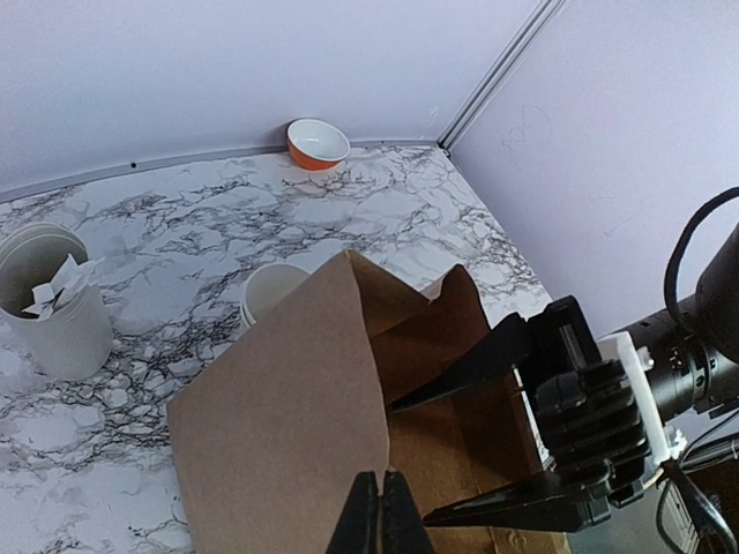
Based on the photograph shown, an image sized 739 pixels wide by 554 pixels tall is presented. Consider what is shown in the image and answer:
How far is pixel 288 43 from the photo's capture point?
0.514 m

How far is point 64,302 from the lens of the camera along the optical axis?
0.250 m

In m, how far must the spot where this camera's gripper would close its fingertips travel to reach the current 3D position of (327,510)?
0.077

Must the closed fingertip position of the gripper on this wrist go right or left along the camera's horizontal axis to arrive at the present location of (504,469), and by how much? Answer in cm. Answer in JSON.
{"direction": "right", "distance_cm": 7.7}

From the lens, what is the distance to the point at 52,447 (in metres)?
0.295

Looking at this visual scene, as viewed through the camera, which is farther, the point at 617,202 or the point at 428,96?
the point at 428,96

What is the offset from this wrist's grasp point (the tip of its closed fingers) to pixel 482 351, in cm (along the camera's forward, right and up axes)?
(8.5, 4.9, 2.2)

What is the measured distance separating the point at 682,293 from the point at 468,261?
18.48 inches

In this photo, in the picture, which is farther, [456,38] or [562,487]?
[456,38]

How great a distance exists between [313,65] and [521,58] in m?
0.507

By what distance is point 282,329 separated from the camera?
0.199 meters

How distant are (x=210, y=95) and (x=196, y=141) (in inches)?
3.73

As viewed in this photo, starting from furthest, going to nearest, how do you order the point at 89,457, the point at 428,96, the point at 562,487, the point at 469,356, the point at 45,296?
the point at 428,96
the point at 89,457
the point at 45,296
the point at 469,356
the point at 562,487

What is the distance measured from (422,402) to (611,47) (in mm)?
828

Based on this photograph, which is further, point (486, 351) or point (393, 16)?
point (393, 16)

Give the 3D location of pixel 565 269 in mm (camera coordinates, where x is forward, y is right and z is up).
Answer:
(839, 440, 35)

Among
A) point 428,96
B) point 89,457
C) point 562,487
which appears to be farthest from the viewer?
point 428,96

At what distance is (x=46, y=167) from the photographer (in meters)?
0.433

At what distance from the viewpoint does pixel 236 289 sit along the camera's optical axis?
50.2 centimetres

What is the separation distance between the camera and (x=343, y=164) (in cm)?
73.8

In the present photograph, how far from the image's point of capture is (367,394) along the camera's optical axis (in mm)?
150

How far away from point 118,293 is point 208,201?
0.675 ft

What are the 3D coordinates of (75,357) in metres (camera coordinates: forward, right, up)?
(0.310, -0.305, -0.073)

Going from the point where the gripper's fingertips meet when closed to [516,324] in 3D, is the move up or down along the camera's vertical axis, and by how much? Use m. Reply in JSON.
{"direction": "up", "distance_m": 0.034}

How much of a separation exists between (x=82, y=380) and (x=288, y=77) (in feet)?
1.773

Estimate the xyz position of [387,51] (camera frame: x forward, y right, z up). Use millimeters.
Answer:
(628, 20, 427)

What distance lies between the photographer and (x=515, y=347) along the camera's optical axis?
169mm
